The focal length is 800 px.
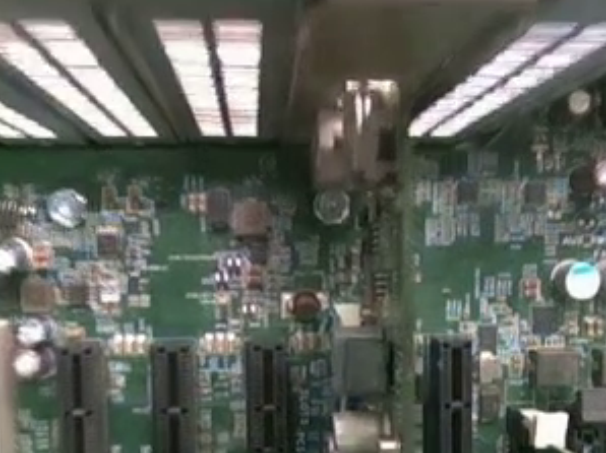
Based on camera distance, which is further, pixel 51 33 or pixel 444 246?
pixel 444 246

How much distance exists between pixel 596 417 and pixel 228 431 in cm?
8.0

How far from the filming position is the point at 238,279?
0.179 m

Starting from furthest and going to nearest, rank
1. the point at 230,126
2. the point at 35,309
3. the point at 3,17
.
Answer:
the point at 35,309 → the point at 230,126 → the point at 3,17

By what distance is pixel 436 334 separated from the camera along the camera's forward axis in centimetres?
18.1

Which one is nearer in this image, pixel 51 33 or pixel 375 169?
pixel 51 33

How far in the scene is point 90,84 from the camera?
11.7 centimetres

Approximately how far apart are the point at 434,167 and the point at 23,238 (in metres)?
0.093

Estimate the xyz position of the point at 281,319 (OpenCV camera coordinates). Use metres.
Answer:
(-0.005, 0.021, 0.179)

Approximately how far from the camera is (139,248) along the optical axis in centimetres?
17.8

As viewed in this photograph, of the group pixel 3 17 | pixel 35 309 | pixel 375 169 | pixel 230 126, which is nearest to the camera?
pixel 3 17

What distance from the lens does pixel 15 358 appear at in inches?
6.72

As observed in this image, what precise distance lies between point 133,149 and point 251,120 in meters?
0.040

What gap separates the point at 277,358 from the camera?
0.173 metres

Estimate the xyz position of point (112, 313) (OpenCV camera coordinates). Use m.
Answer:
(-0.042, 0.020, 0.177)

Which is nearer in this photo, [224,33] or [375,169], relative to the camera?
[224,33]

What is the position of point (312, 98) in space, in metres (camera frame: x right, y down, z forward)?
(0.001, -0.020, 0.129)

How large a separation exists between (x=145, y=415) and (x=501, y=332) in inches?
3.26

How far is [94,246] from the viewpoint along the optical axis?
0.178 metres

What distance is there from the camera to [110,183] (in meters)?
0.179

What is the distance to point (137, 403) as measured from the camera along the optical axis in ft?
0.579

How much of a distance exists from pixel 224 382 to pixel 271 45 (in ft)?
0.326
